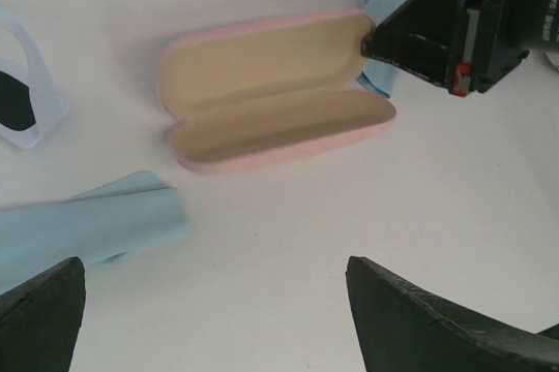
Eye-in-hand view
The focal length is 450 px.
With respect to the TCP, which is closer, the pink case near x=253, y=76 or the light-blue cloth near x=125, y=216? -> the light-blue cloth
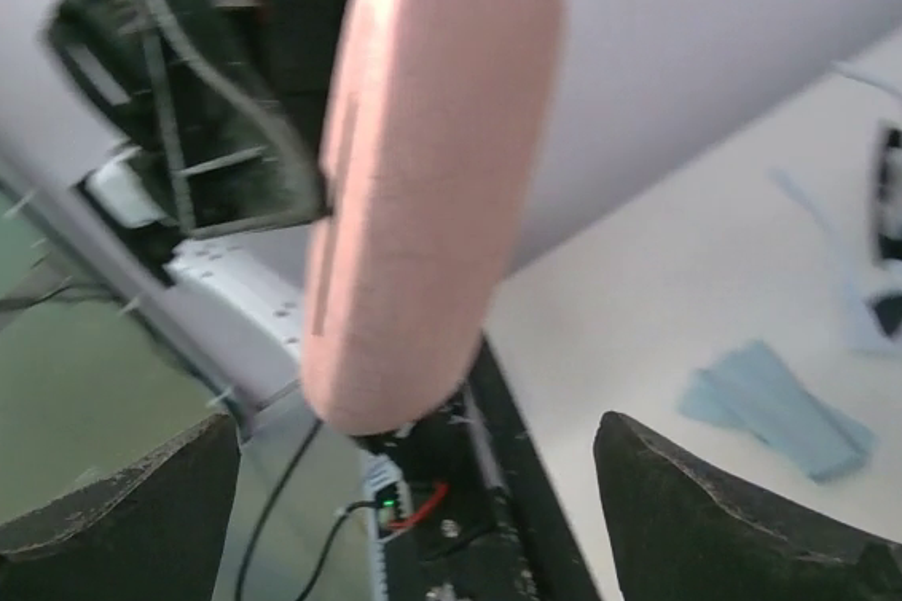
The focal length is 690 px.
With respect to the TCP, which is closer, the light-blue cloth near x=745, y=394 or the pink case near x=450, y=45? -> the pink case
